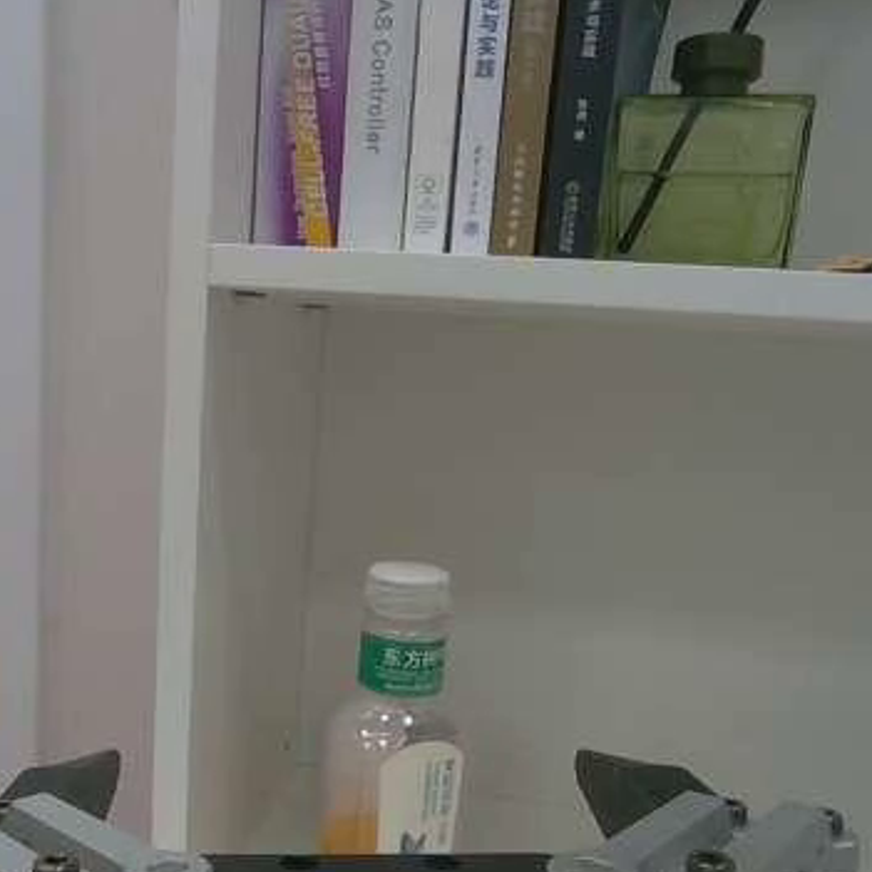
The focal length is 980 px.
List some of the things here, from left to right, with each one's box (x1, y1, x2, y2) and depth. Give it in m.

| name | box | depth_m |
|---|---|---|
| clear plastic bottle | [320, 561, 465, 855] | 0.449 |
| green glass bottle | [601, 32, 815, 266] | 0.469 |

